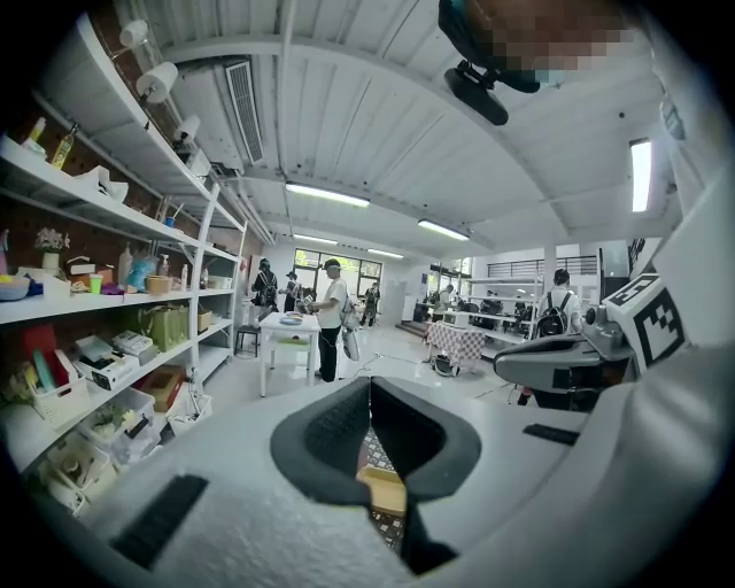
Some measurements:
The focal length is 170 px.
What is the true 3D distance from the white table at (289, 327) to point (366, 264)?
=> 381 cm
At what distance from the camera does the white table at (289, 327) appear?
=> 159 cm
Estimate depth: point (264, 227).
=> 398 cm
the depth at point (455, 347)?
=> 256 cm
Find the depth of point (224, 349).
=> 198 cm
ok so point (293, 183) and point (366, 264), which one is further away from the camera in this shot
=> Point (366, 264)
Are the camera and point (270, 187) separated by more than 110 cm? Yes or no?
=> Yes
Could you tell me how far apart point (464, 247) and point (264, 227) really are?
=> 551 cm
